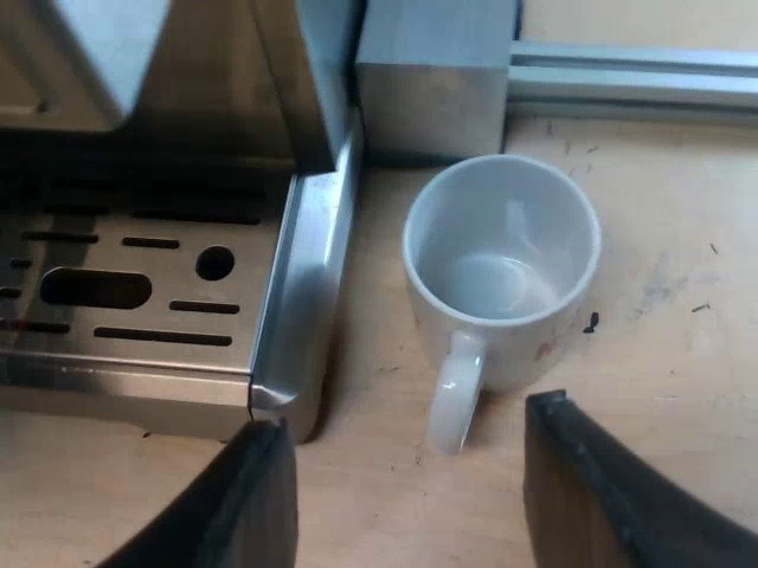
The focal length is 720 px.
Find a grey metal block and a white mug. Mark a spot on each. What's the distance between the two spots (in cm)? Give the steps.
Grey metal block: at (432, 89), depth ≈ 36.7 cm
White mug: at (502, 266), depth ≈ 38.1 cm
Offset in the image plane ≈ 9.7 cm
Depth offset = 38.1 - 36.7 = 1.4 cm
Total distance = √(offset in the image plane² + depth offset²) = √(9.7² + 1.4²) = 9.8 cm
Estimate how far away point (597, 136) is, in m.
0.422
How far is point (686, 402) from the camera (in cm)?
35.7
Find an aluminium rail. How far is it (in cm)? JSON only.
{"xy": [634, 76], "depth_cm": 39.9}
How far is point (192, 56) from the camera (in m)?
0.300
